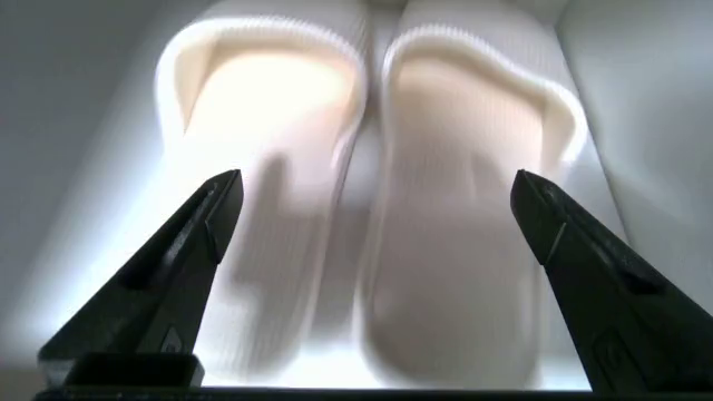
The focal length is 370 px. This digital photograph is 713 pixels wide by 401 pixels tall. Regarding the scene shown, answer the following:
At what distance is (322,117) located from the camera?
17.7 centimetres

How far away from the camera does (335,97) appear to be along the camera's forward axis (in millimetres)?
179

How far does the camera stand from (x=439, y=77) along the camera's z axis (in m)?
0.179

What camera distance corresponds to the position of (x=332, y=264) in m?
0.161

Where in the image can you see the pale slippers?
(446, 212)

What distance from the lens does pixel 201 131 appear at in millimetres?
165

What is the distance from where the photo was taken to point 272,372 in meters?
0.140

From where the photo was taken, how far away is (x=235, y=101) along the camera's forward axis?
0.567 feet
